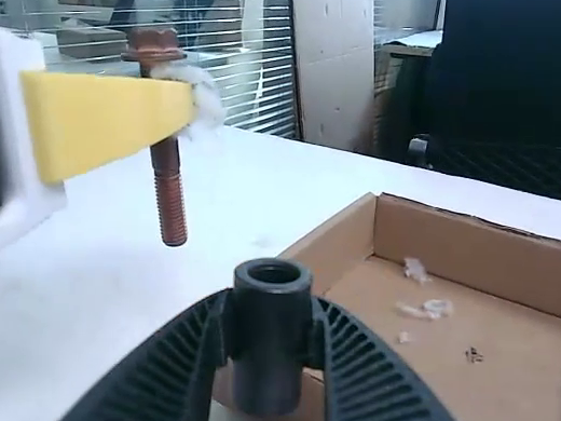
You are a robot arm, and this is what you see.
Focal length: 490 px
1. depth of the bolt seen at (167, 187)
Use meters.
approx. 0.178 m
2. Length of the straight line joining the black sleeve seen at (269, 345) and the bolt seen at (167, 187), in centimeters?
approx. 8.0 cm
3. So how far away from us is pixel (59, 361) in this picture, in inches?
approx. 9.1 in
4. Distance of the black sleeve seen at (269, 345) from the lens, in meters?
approx. 0.122 m
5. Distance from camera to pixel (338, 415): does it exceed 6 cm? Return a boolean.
true
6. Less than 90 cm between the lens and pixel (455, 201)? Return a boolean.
true
